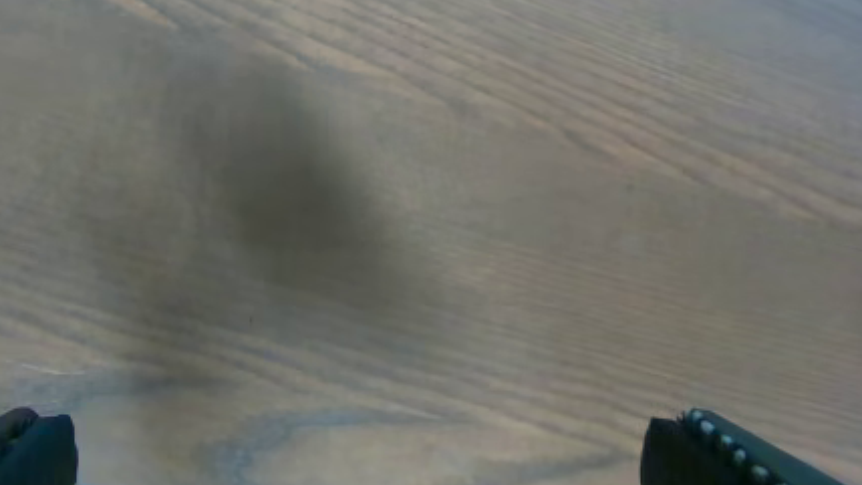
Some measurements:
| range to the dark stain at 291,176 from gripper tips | 0.264 m. |
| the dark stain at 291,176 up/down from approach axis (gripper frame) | 0.061 m down. |
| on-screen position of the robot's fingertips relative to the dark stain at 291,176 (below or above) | Below. |
